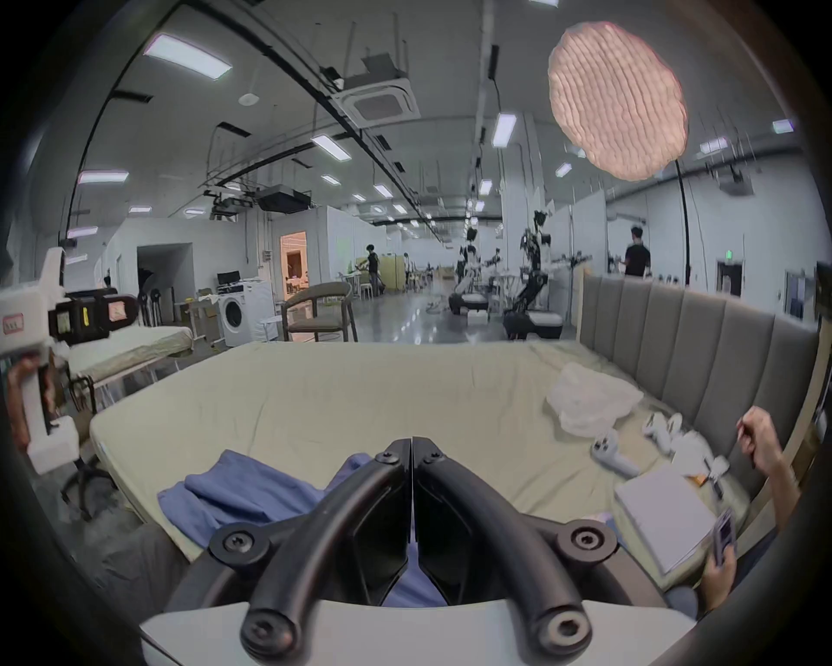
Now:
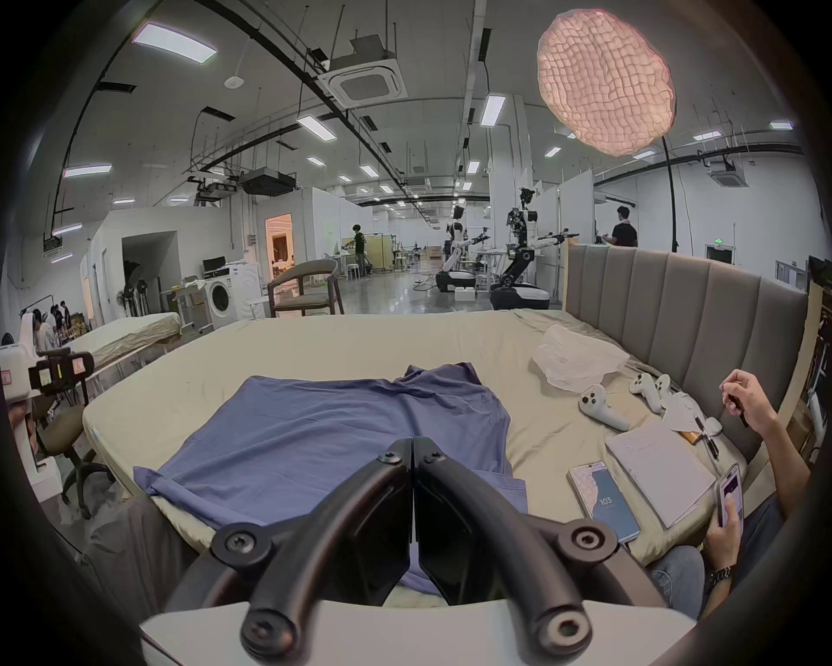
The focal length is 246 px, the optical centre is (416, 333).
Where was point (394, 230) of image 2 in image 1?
[407, 250]
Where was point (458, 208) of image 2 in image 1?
[471, 230]
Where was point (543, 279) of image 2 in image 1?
[555, 302]
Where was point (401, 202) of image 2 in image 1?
[414, 222]
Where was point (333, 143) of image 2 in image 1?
[347, 163]
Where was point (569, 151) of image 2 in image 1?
[579, 169]
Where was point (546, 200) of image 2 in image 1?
[558, 219]
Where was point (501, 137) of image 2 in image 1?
[512, 156]
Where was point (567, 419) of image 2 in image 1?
[579, 466]
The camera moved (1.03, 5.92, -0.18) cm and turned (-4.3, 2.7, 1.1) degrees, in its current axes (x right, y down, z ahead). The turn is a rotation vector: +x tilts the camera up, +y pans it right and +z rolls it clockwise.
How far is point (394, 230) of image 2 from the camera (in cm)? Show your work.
Match in image 1: (407, 250)
Lens distortion: small
Corrected for the turn = (407, 250) rotated by (4.3, -2.7, -1.1) degrees = (393, 229)
Disparity in x = 393 - 394 = -1 px, too small to triangulate
Estimated depth: about 764.3 cm
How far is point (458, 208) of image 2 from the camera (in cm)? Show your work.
Match in image 1: (471, 230)
Lens distortion: too large to triangulate
Estimated depth: about 402.2 cm
